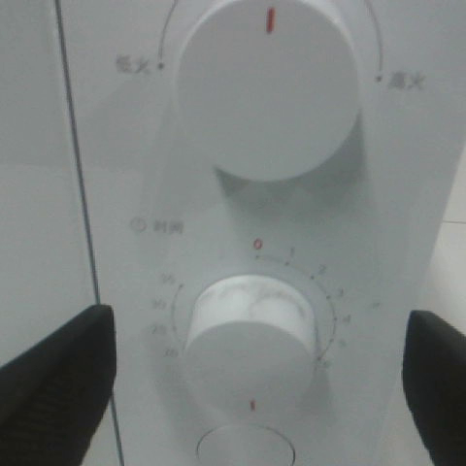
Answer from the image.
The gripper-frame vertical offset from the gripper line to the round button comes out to 6.7 cm down.
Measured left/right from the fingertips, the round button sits 0.7 cm to the left.
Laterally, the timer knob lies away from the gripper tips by 0.4 cm to the left.
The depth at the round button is 17.4 cm.
